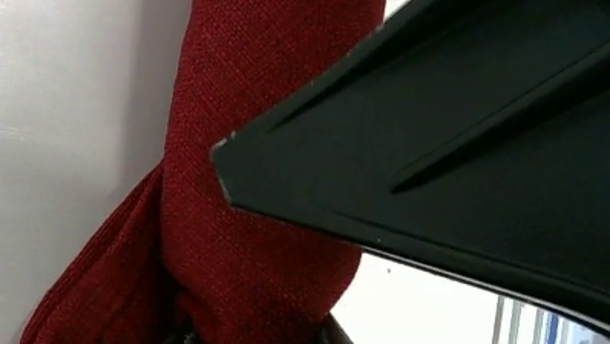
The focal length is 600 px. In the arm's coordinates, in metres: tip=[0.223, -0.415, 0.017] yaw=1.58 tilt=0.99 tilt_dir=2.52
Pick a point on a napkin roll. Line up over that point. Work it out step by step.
Napkin roll: at (249, 40)
Where the gripper would land: (223, 316)
Error right in the picture ~ -0.014 m, after correcting for the viewing angle (in raw pixels, the point is right of the landing spot)
Error up in the picture ~ 0.063 m
Picture right, in the arm's axes = (cos(yaw), sin(yaw)) = (cos(1.58), sin(1.58)) = (-0.009, 1.000)
Picture up, in the arm's axes = (-sin(yaw), cos(yaw)) = (-1.000, -0.009)
Move = error right * picture right + error up * picture up = -0.014 * (-0.009, 1.000) + 0.063 * (-1.000, -0.009) = (-0.063, -0.015) m
New position = tip + move = (0.223, -0.415) + (-0.063, -0.015) = (0.160, -0.430) m
Length of the move = sqrt((-0.063)**2 + (-0.015)**2) = 0.065 m
Lined up to begin with (within 0.02 m)? 0.065 >= 0.02, so no
